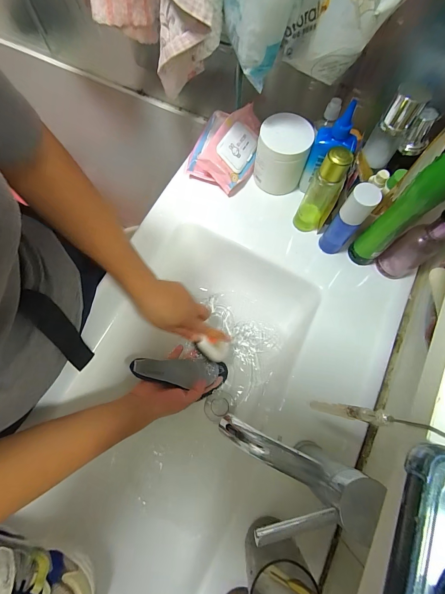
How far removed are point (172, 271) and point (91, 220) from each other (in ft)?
0.71

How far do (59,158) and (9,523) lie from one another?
0.49 metres

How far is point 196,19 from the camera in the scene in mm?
325

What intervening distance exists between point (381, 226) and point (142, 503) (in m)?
0.57

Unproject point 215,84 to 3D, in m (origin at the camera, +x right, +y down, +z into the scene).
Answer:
(-0.013, -0.418, 0.554)

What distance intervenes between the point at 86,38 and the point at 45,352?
668mm

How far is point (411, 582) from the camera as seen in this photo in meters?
0.10

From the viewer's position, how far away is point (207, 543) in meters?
0.43

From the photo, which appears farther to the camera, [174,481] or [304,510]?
[174,481]

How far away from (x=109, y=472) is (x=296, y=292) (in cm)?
45.5

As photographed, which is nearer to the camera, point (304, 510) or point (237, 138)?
point (304, 510)

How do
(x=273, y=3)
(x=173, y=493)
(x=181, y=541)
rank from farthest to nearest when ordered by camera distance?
(x=173, y=493) → (x=181, y=541) → (x=273, y=3)

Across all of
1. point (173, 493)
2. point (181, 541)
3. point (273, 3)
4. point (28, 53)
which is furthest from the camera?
point (28, 53)

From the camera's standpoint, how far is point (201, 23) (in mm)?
329

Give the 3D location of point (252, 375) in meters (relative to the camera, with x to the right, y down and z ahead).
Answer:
(0.059, 0.153, 0.549)

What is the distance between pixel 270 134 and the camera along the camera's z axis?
1.500 ft

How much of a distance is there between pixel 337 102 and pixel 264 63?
0.489ft

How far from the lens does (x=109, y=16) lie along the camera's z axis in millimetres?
374

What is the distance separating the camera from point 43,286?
325mm

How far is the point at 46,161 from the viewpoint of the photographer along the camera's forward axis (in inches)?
12.34

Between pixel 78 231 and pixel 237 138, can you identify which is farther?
pixel 237 138

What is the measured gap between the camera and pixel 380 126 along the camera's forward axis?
0.39 m

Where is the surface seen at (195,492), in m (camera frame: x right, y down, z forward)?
(-0.045, 0.332, 0.478)
